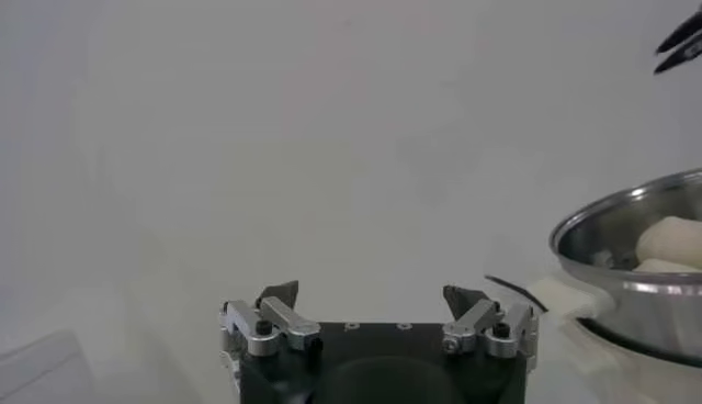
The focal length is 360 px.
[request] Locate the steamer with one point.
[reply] (636, 275)
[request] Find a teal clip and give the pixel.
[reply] not in frame
